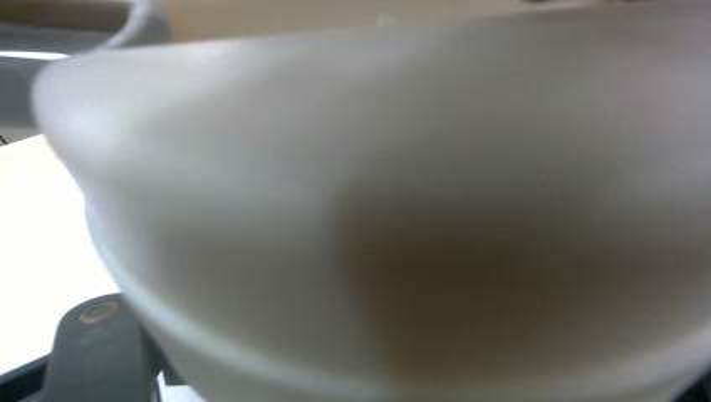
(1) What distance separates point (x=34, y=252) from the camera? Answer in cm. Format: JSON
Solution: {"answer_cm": 17.3}
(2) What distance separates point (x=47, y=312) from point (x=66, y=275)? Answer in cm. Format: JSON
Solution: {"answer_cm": 2.2}
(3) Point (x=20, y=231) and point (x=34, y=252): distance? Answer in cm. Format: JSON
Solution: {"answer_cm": 2.1}
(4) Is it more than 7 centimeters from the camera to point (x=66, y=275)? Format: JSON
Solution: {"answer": true}
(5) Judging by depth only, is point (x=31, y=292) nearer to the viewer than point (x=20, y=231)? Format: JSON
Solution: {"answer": true}
